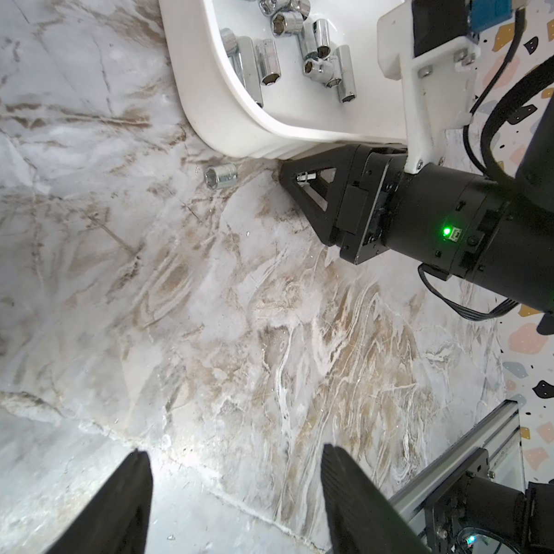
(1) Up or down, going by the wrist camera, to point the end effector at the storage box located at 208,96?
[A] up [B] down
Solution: [A]
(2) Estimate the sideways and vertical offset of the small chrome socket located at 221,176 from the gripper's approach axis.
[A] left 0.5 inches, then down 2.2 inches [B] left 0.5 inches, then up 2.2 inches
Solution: [B]
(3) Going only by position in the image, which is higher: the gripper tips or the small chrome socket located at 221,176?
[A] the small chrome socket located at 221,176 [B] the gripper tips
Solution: [A]
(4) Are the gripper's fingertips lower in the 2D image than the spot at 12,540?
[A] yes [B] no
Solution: [B]
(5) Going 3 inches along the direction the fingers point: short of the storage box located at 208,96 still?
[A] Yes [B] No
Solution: [A]
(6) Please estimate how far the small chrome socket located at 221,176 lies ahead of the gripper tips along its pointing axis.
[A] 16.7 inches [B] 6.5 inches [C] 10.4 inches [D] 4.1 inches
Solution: [B]
